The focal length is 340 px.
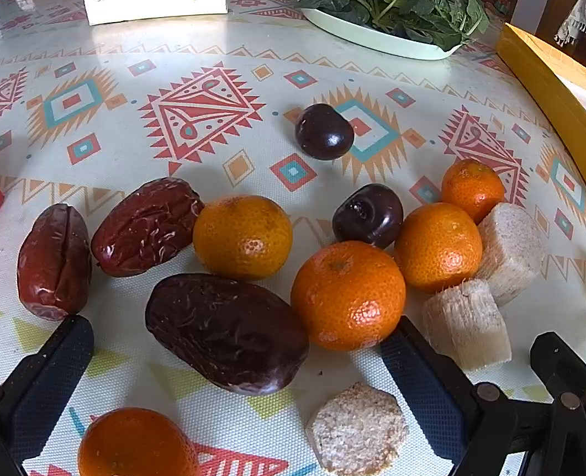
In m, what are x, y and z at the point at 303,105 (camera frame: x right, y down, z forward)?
(0.008, -0.079, 0.193)

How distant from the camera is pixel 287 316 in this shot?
9.2cm

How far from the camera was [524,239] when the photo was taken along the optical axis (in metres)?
0.117

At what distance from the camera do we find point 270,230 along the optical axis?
4.10 inches

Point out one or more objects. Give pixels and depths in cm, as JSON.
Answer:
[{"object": "dark date", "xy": [226, 333], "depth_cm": 8.7}, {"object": "orange", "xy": [138, 463], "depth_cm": 6.4}]

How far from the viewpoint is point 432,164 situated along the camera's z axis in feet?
0.588

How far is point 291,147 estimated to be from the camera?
170 mm

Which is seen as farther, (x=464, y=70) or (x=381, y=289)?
(x=464, y=70)

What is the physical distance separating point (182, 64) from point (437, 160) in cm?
18.1

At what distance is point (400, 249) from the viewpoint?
124mm

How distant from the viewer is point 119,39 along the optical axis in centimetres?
22.9

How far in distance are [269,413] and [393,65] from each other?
25.8 centimetres

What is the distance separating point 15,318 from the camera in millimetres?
99

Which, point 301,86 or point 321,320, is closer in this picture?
point 321,320

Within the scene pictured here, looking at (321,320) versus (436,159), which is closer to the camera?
(321,320)

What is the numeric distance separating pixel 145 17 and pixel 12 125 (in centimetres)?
17.1

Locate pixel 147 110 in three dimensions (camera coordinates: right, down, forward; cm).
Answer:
(-8.3, -7.5, 17.5)

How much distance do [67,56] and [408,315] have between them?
310mm
